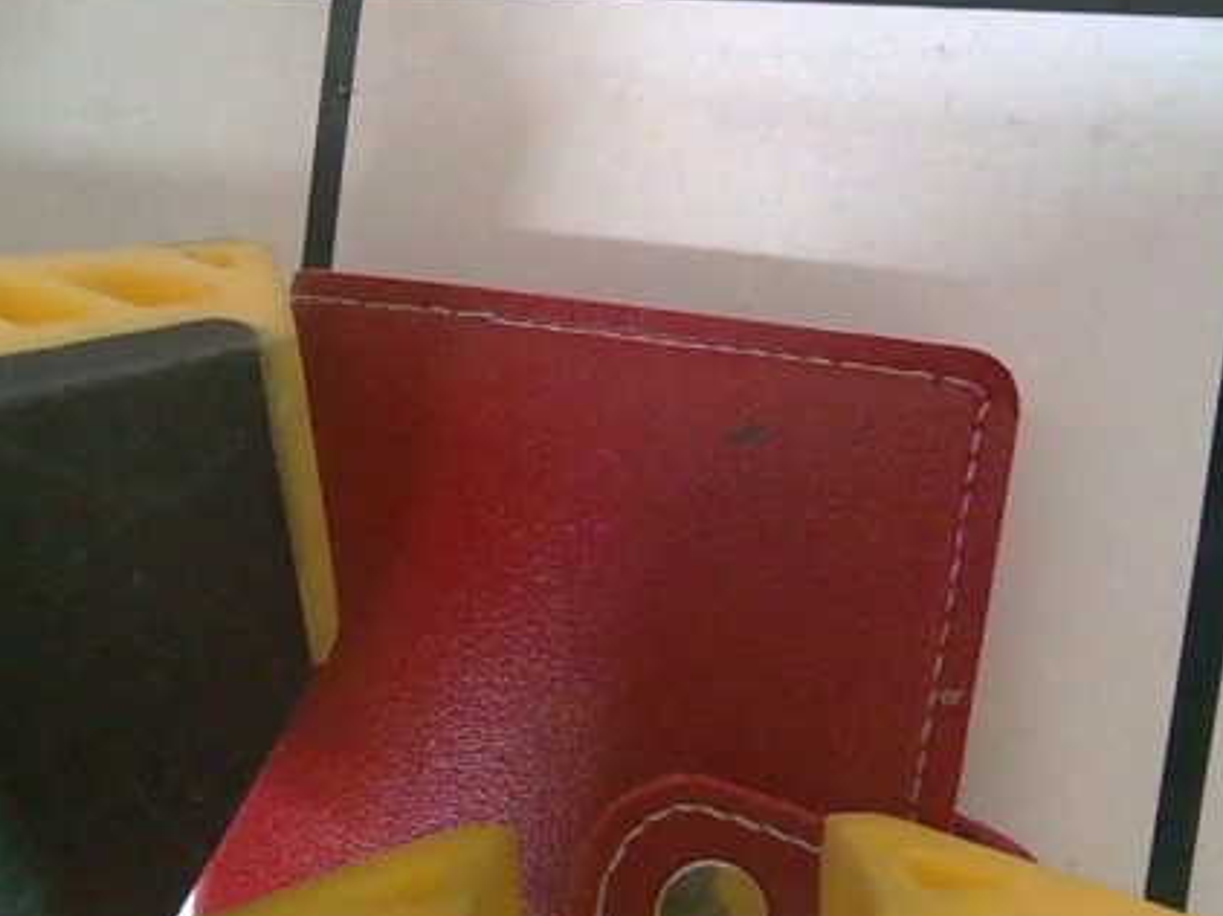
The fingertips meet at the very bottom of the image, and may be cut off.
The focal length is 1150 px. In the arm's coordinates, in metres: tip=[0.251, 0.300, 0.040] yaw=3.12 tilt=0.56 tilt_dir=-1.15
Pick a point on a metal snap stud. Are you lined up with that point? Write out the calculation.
Metal snap stud: at (711, 905)
Spot straight below the gripper: (687, 859)
Offset right in the picture ≈ 0.002 m
Offset up in the picture ≈ -0.005 m
Picture right, in the arm's axes = (cos(yaw), sin(yaw)) = (cos(3.12), sin(3.12)) = (-1.000, 0.022)
Picture up, in the arm's axes = (-sin(yaw), cos(yaw)) = (-0.022, -1.000)
Move = offset right × picture right + offset up × picture up = 0.002 × (-1.000, 0.022) + (-0.005) × (-0.022, -1.000) = (-0.002, 0.005) m
Goal = tip + move = (0.251, 0.300) + (-0.002, 0.005) = (0.249, 0.305) m
Length of the move = √((-0.002)² + 0.005²) = 0.005 m
Lined up (within 0.02 m)? 0.005 < 0.02, so yes
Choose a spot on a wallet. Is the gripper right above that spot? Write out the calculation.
Wallet: at (665, 558)
Spot straight below the gripper: (687, 859)
Offset right in the picture ≈ -0.003 m
Offset up in the picture ≈ 0.026 m
Picture right, in the arm's axes = (cos(yaw), sin(yaw)) = (cos(3.12), sin(3.12)) = (-1.000, 0.022)
Picture up, in the arm's axes = (-sin(yaw), cos(yaw)) = (-0.022, -1.000)
Move = offset right × picture right + offset up × picture up = -0.003 × (-1.000, 0.022) + 0.026 × (-0.022, -1.000) = (0.002, -0.026) m
Goal = tip + move = (0.251, 0.300) + (0.002, -0.026) = (0.253, 0.274) m
Length of the move = √(0.002² + (-0.026)²) = 0.026 m
Lined up (within 0.02 m)? 0.026 ≥ 0.02, so no
